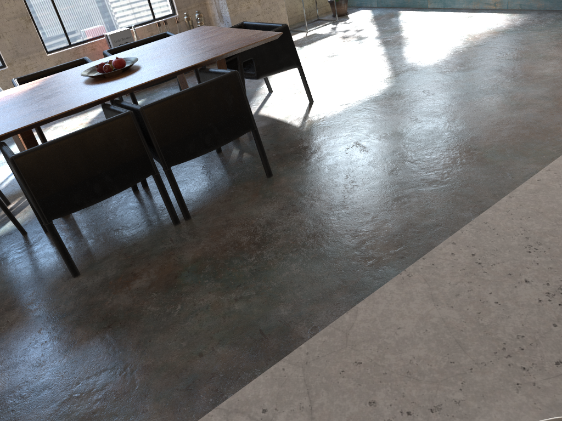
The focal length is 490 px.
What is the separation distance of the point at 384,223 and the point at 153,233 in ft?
4.65

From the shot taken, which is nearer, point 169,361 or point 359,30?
point 169,361

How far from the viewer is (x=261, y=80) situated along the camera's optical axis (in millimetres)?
5414

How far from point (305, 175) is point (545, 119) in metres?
1.68

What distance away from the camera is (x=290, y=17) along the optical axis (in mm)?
7632

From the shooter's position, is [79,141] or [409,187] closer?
[79,141]

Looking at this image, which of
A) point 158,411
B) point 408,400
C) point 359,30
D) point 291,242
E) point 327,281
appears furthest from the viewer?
point 359,30

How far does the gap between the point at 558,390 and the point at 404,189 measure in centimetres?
234

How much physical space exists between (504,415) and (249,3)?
21.9ft

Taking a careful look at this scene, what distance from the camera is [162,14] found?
6523 millimetres

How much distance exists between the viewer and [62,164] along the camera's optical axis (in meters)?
2.65

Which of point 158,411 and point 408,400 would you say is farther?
point 158,411

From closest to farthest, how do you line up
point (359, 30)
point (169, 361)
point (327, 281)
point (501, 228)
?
1. point (501, 228)
2. point (169, 361)
3. point (327, 281)
4. point (359, 30)

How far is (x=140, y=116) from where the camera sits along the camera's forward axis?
9.36ft

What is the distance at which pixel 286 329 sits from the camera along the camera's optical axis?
2123 millimetres

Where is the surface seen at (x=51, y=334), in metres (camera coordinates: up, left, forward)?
(-0.61, 1.14, 2.41)

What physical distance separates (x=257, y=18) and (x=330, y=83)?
7.84 ft

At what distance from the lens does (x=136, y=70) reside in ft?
11.7

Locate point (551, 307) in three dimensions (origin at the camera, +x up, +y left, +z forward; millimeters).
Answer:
(-147, -411, 740)

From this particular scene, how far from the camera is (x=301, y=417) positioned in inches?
26.1

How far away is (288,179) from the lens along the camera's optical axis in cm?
330

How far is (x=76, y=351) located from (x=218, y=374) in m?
0.75

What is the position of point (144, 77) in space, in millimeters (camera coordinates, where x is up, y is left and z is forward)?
(920, 943, 3352)
